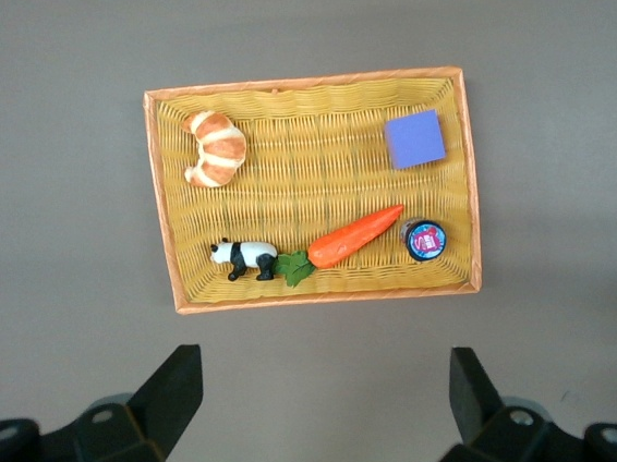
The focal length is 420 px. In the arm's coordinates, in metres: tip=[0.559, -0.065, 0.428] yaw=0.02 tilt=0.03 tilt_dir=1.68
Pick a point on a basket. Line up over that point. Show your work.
Basket: pixel (316, 172)
Where the gripper would land: (345, 242)
Error right in the image: about -0.039 m
Error up in the image: about 0.093 m
Image right, in the arm's axes = (cos(yaw), sin(yaw)) = (cos(0.02), sin(0.02)) = (1.000, 0.020)
Image up, in the arm's axes = (-sin(yaw), cos(yaw)) = (-0.020, 1.000)
Move = error right * image right + error up * image up = -0.039 * (1.000, 0.020) + 0.093 * (-0.020, 1.000) = (-0.041, 0.092) m
New position = tip + move = (0.559, -0.065) + (-0.041, 0.092) = (0.518, 0.027) m
Length of the move = sqrt((-0.041)^2 + 0.092^2) = 0.101 m
Lined up to begin with (within 0.02 m)? 0.101 >= 0.02, so no
